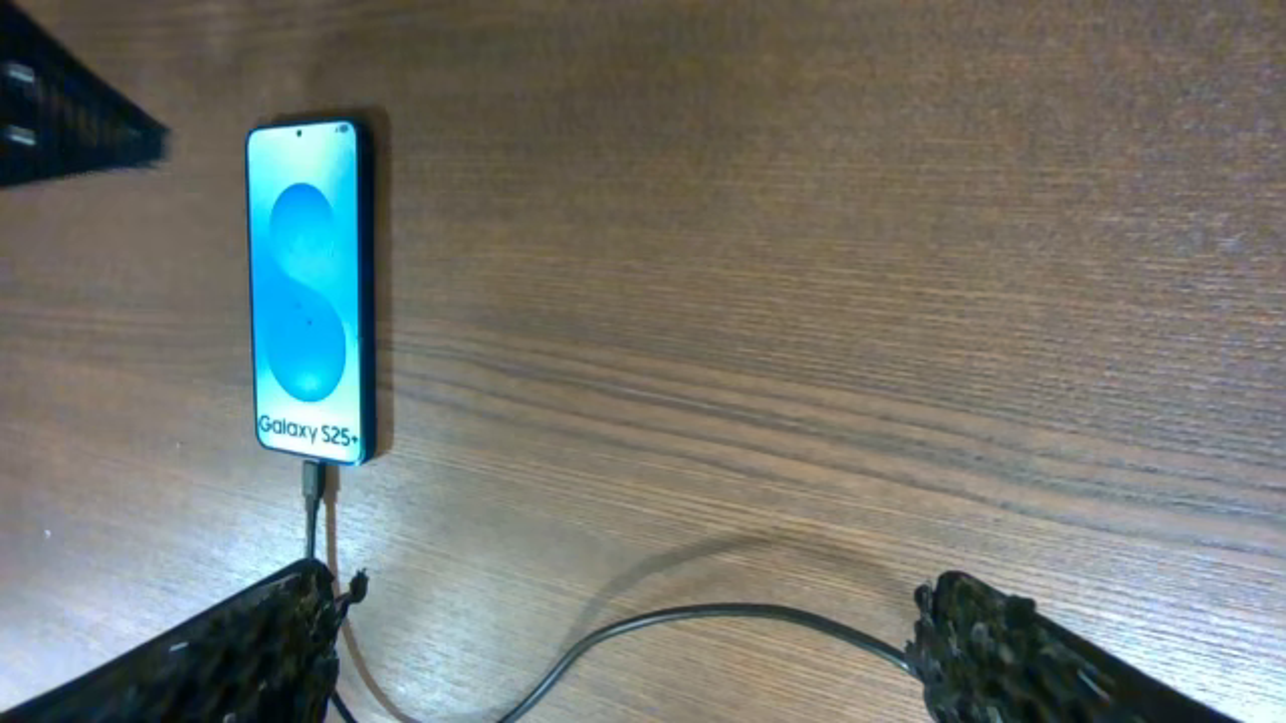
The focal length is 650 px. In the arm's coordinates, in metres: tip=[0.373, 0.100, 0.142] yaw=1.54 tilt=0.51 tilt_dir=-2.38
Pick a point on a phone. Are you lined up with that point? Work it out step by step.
Phone: at (310, 199)
Where the gripper would land: (794, 429)
Error right in the image ≈ -0.221 m
Error up in the image ≈ 0.092 m
Image right, in the arm's axes = (cos(yaw), sin(yaw)) = (cos(1.54), sin(1.54)) = (0.031, 1.000)
Image up, in the arm's axes = (-sin(yaw), cos(yaw)) = (-1.000, 0.031)
Move = error right * image right + error up * image up = -0.221 * (0.031, 1.000) + 0.092 * (-1.000, 0.031) = (-0.099, -0.218) m
Goal = tip + move = (0.373, 0.100) + (-0.099, -0.218) = (0.274, -0.118) m
Length of the move = sqrt((-0.099)^2 + (-0.218)^2) = 0.239 m
Lined up (within 0.02 m)? 0.239 >= 0.02, so no
